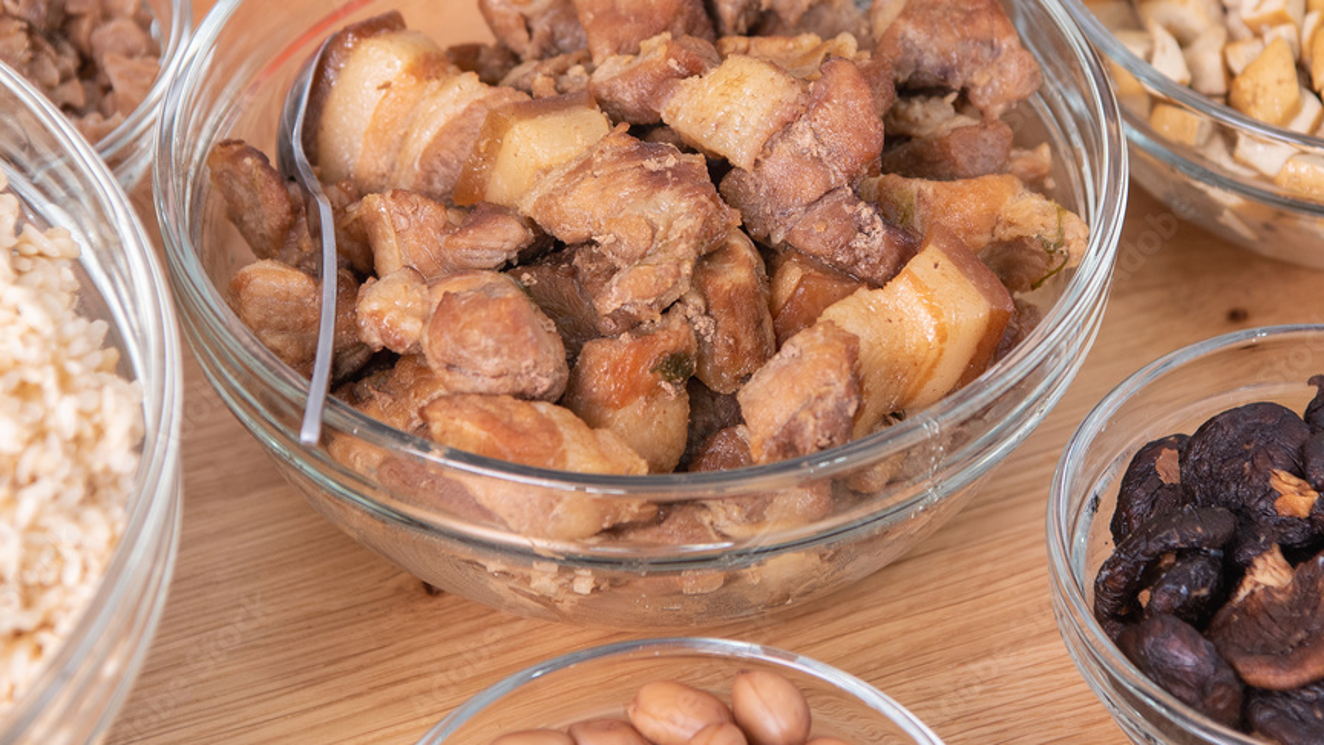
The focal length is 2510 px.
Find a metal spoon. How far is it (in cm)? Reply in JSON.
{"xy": [328, 252], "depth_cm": 46.7}
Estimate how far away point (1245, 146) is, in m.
0.505
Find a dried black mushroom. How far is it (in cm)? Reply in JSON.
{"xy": [1153, 551], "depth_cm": 44.4}
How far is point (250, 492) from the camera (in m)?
0.501
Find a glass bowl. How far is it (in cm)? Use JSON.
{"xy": [705, 512], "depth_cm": 42.1}
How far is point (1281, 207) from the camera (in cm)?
50.9
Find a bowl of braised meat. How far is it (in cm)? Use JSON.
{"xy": [638, 229], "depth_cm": 44.9}
